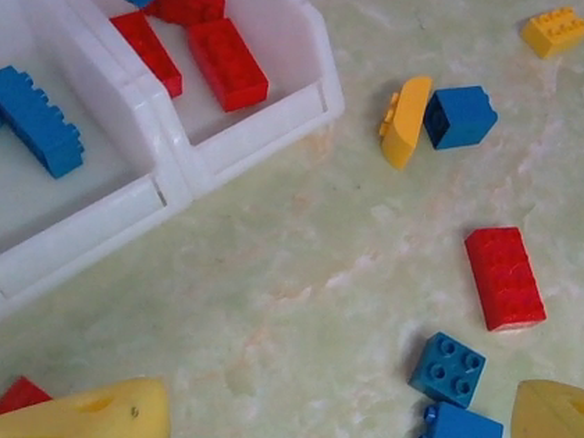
1. If image x increased to the left instead, would the x of the blue brick at pixel (447,374) minus the x of the yellow lego at pixel (551,34) be positive or negative?
positive
2. If pixel size alone were used to judge real size, would that method overestimate or underestimate the yellow lego at pixel (551,34) relative to the blue brick at pixel (447,374)?
underestimate
3. In 'the blue brick at pixel (447,374) is ___ the camera than the yellow lego at pixel (551,34)', which phrase, farther from or closer to, would make the sentence right?
closer to
4. Suppose wrapping paper unrolled sideways across the frame reached the yellow lego at pixel (551,34) first and the blue brick at pixel (447,374) second. Which edge, right or left, did it start at?
right
5. With y pointing up, when moving the mouse from the red lego at pixel (511,302) to the blue brick at pixel (447,374), is the vertical offset positive or negative?
negative
6. Tearing strips off a print of this image starting at its bottom, which of the blue brick at pixel (447,374) or the yellow lego at pixel (551,34) is torn away first?
the blue brick
